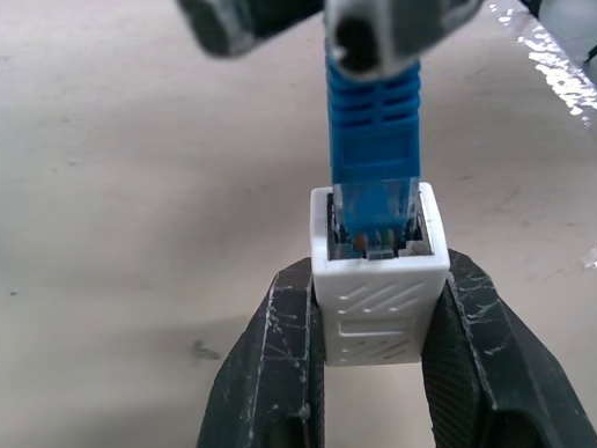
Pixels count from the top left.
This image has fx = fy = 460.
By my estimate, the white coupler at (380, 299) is 7.6 cm from the camera.
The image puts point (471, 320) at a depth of 6.7 cm.
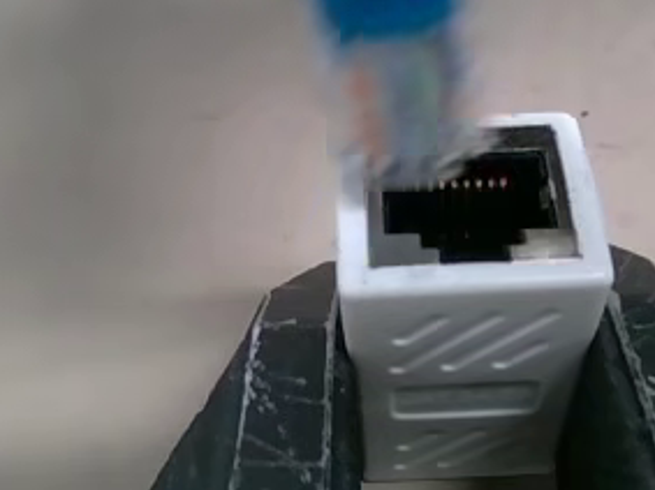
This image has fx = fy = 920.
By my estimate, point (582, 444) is 7.5 cm from the camera.
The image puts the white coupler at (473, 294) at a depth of 7.0 cm.
